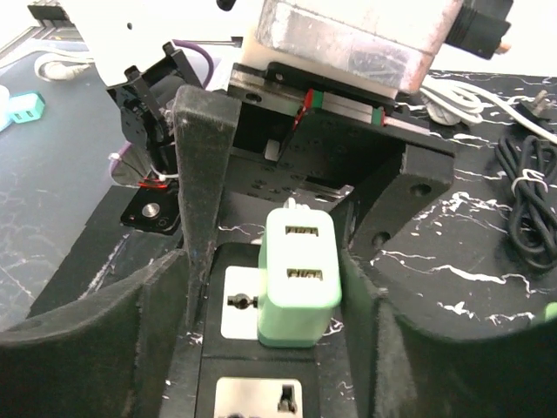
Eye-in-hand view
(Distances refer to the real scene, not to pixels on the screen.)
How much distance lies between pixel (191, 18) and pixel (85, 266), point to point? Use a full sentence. The 3D distance between pixel (191, 18) and pixel (85, 266) comes to 484 mm.
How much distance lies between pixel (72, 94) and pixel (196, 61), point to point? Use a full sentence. The 3D distance between pixel (72, 94) and pixel (196, 61) comes to 212 mm.
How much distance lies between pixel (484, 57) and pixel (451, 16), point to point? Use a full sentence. The 3D distance between pixel (484, 57) and pixel (451, 16) comes to 19 mm.
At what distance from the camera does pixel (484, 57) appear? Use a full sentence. Pixel (484, 57) has a depth from the camera of 93 mm.
